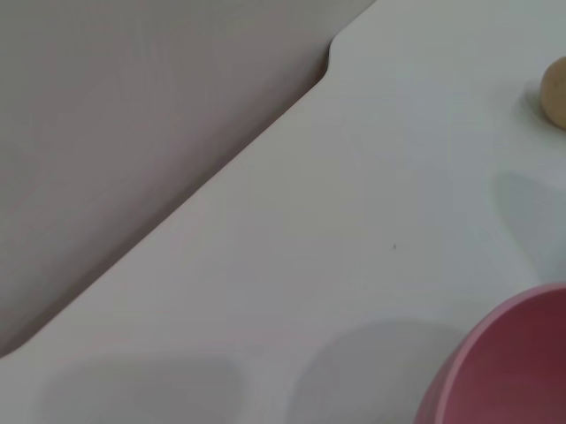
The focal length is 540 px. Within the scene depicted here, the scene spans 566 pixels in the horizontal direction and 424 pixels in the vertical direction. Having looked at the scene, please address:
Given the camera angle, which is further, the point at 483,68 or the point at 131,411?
the point at 483,68

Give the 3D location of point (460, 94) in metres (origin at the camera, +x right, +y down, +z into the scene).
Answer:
(0.149, -0.097, 0.441)

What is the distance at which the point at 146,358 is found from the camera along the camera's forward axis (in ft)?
1.02

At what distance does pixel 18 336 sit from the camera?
1.125 ft

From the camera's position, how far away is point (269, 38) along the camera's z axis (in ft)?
1.31

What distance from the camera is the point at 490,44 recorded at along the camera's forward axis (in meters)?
0.48

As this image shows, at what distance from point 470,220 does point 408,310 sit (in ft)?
0.28

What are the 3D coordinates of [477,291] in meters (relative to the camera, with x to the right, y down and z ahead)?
(0.124, 0.048, 0.337)

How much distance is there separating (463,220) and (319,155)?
0.11 metres

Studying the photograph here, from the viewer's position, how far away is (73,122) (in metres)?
0.29

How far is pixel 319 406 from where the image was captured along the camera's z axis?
295 mm

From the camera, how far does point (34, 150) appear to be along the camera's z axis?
27.8cm

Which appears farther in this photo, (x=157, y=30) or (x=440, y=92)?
(x=440, y=92)

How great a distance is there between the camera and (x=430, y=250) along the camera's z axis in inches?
13.94

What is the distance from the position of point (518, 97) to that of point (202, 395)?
1.106ft

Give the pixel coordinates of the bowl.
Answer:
[508,366]

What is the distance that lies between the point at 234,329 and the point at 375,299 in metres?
0.09

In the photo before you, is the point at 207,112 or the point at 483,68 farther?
the point at 483,68
